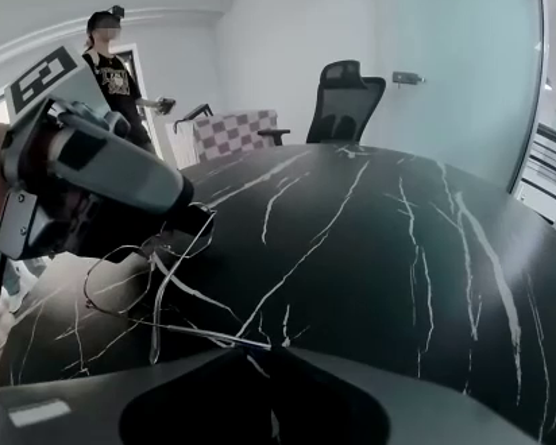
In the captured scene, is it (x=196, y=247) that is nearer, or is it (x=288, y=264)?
(x=288, y=264)

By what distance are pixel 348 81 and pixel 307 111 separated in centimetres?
72.9

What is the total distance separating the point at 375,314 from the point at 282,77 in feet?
7.705

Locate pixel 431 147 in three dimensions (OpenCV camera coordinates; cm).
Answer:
(106.6, -54.3, 123.1)

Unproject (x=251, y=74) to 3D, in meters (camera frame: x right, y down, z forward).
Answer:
(-0.280, -1.750, 2.149)

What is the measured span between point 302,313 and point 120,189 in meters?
0.126

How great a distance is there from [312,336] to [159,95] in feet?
10.224

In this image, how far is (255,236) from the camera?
0.663 feet

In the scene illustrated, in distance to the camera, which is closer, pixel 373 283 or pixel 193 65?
pixel 373 283

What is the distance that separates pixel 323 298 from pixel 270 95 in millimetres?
2440

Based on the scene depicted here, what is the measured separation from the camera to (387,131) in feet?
4.632

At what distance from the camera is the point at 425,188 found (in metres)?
0.297

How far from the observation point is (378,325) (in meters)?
0.114

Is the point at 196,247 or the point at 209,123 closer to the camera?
the point at 196,247

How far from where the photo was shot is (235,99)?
251.4cm

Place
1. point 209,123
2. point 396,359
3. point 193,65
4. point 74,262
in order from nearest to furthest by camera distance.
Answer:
point 396,359 < point 74,262 < point 209,123 < point 193,65

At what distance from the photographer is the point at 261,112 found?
140.8cm

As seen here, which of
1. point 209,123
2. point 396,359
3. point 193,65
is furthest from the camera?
point 193,65

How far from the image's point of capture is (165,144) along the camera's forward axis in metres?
2.474

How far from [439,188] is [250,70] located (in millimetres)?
2588

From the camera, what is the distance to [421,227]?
0.670 ft

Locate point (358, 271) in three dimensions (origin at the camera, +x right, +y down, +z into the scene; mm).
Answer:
(65, 39, 156)

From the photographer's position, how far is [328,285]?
5.73 inches
